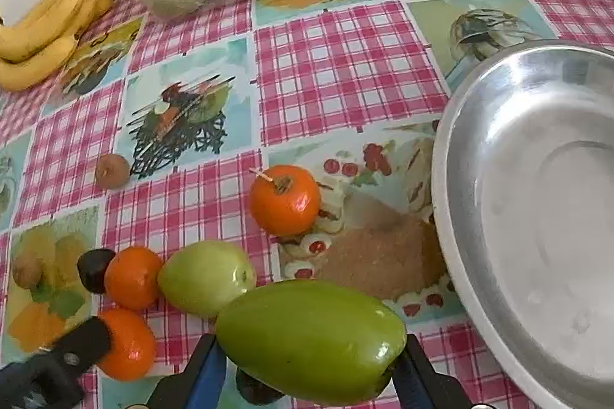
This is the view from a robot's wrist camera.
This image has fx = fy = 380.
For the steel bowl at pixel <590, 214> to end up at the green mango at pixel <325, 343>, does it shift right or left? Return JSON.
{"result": "left"}

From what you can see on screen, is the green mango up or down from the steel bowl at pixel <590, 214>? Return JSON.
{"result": "down"}

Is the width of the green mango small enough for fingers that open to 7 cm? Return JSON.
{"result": true}

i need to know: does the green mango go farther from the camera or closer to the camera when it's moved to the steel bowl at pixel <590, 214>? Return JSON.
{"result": "farther"}

